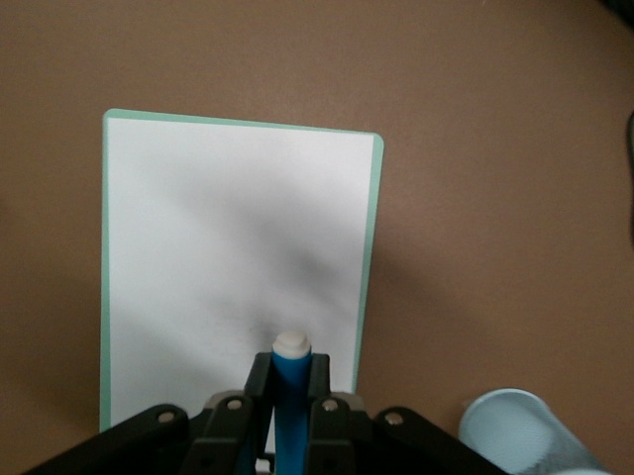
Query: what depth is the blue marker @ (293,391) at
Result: Depth: 0.15 metres.
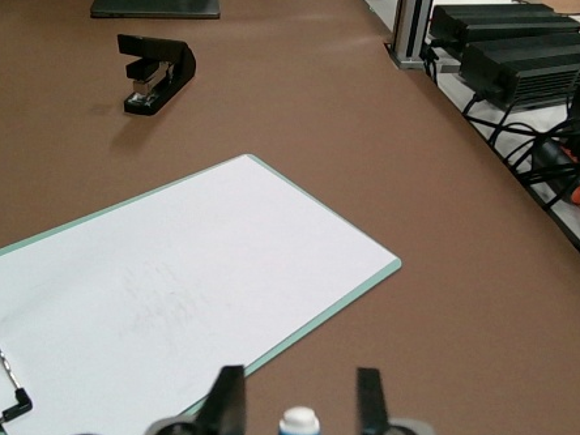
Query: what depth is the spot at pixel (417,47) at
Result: Depth: 0.79 metres.
